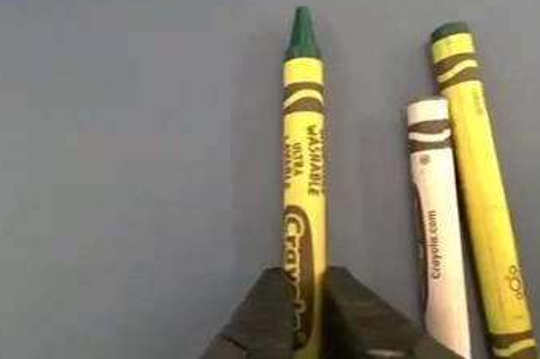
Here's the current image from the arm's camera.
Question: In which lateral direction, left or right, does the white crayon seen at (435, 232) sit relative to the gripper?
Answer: Right

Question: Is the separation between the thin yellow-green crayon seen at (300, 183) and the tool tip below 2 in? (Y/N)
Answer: Y

